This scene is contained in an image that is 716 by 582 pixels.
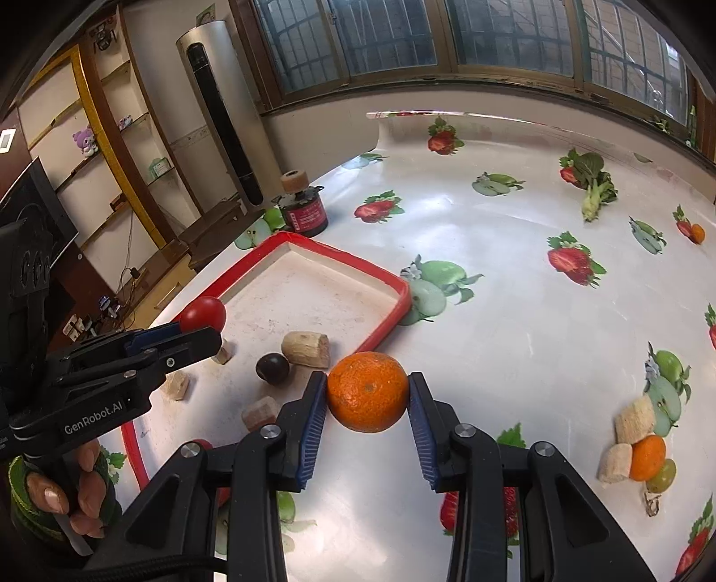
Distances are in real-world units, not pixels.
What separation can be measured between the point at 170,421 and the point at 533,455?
0.296m

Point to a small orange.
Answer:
[697,233]

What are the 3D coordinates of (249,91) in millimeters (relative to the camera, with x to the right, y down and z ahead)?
(-782, -1473, 1309)

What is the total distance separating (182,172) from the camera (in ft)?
4.649

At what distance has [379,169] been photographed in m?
0.465

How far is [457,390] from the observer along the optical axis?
0.188m

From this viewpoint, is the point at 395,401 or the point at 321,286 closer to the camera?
the point at 395,401

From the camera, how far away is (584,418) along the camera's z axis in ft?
0.466

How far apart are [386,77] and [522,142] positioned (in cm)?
121.7

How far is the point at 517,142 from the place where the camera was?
0.384m

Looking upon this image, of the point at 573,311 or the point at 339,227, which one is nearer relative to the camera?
the point at 573,311

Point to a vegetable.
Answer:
(595, 190)

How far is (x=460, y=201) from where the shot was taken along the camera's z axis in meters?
0.347

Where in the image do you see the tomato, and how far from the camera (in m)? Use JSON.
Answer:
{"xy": [204, 314], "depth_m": 0.158}

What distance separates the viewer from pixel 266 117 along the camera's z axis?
1.603m

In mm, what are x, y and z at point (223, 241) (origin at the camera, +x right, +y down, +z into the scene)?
(-614, -289, 1056)

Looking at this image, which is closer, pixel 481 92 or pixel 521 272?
pixel 521 272

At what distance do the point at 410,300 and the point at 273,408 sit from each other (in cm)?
14.0

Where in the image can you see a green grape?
(662, 477)

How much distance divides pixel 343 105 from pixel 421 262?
1.537 metres

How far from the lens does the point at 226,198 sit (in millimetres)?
1873

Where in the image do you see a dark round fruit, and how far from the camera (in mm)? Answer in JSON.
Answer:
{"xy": [272, 368], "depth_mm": 208}
